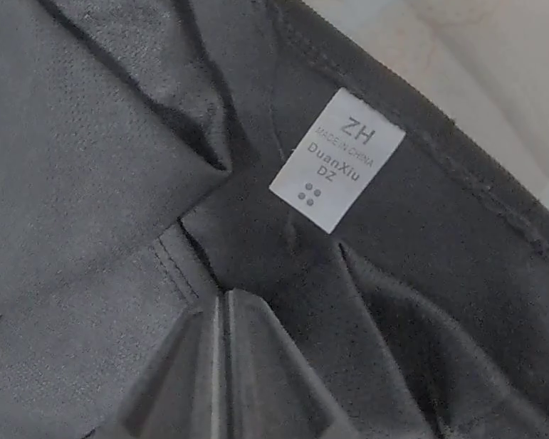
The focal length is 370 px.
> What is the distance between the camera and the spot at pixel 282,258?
approx. 0.095 m
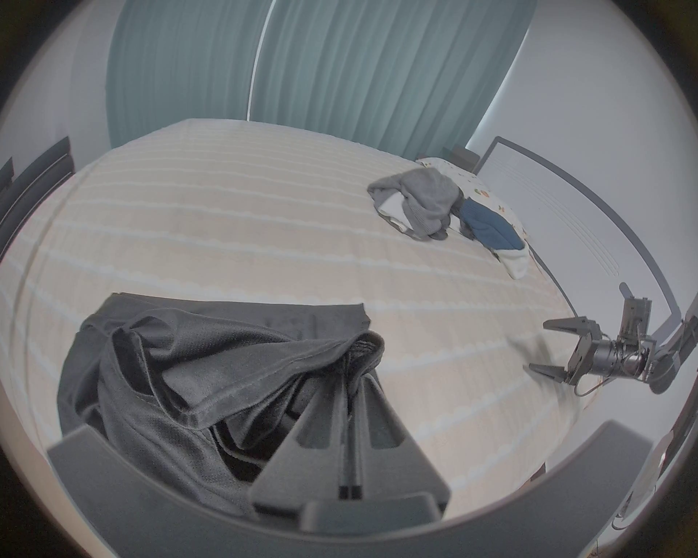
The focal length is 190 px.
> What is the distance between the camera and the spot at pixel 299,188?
approx. 0.382 m
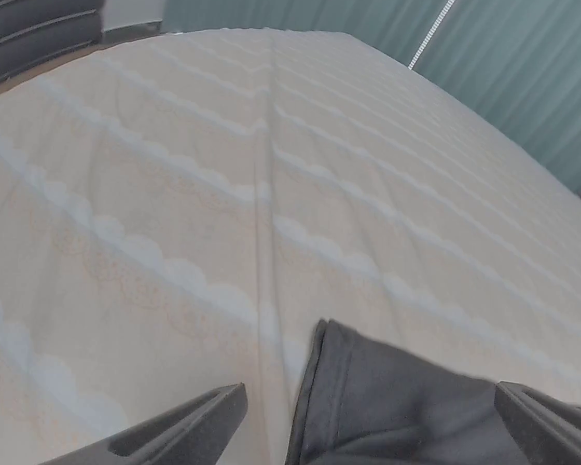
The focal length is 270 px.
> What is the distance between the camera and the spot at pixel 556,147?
approx. 1.002 m
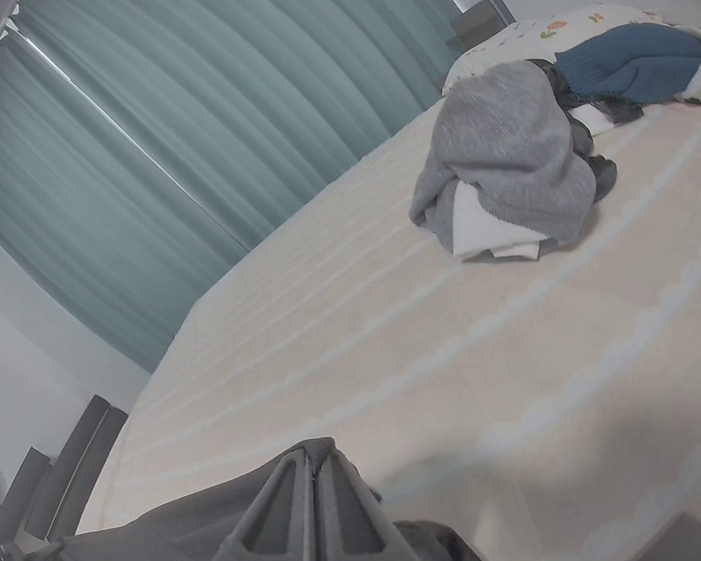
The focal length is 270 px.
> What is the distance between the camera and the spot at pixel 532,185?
approx. 0.172 m
